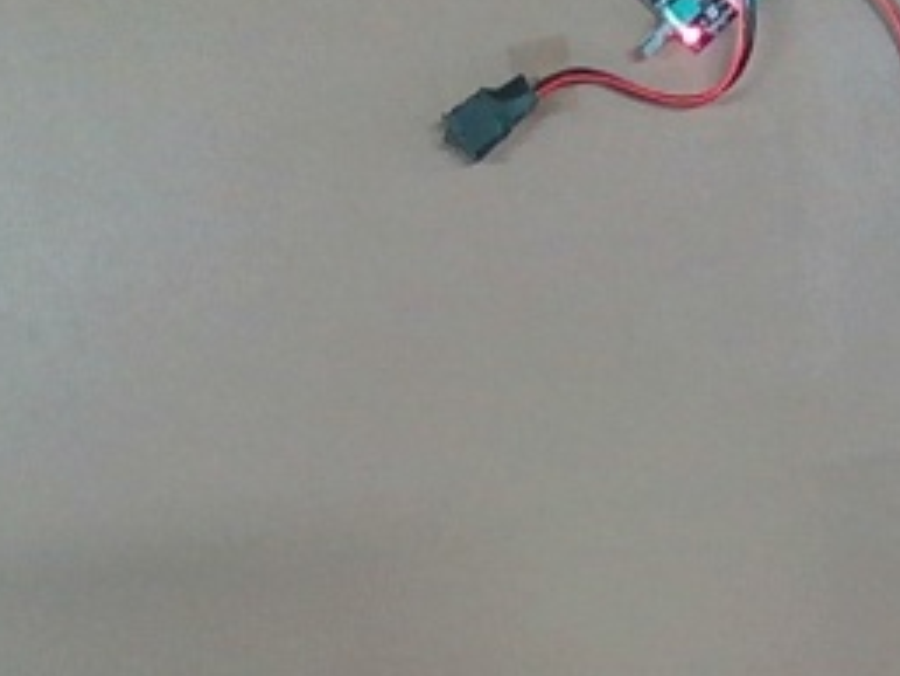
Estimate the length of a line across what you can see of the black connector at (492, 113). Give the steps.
Physical size ≈ 4.0 cm
Edge pixels: (450, 146), (531, 85)
Apparent size = √((531 − 450)² + (146 − 85)²) = 101 px
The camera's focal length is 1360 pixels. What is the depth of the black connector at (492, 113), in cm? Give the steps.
Distance = focal length × physical size ÷ apparent size = 1360 × 4.0 ÷ 101 = 53.9 cm
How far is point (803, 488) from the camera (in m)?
0.558
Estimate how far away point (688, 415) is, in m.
0.555
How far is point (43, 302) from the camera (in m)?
0.559
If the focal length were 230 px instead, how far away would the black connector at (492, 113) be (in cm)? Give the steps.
Distance = focal length × physical size ÷ apparent size = 230 × 4.0 ÷ 101 = 9.1 cm
